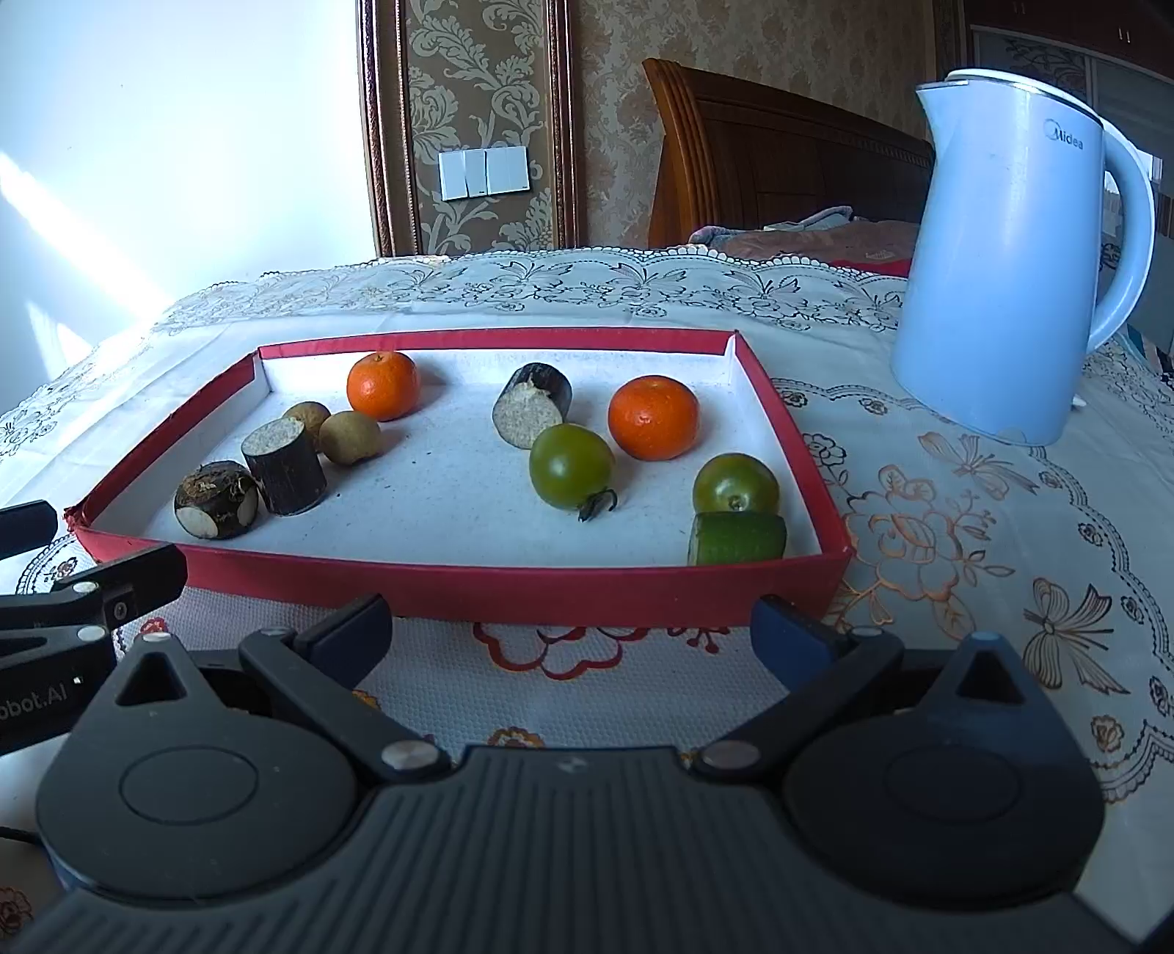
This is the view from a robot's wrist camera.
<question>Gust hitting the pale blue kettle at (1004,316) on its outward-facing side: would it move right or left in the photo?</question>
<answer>left</answer>
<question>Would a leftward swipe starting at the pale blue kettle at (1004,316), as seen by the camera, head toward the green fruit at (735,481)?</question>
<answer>yes</answer>
